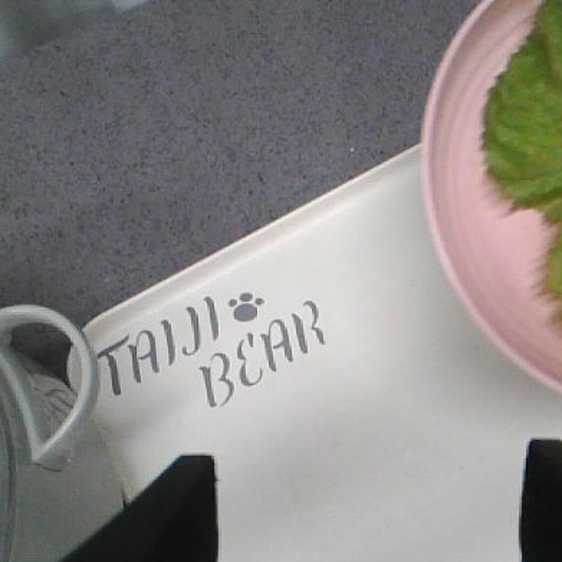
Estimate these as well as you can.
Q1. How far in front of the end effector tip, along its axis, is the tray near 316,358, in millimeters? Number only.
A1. 274

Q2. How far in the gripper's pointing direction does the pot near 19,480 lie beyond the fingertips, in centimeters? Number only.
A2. 12.8

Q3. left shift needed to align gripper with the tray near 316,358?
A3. Yes.

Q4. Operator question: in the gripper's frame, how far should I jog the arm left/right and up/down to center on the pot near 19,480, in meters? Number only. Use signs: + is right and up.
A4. (-0.128, -0.085)

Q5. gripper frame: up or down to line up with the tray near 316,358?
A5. down

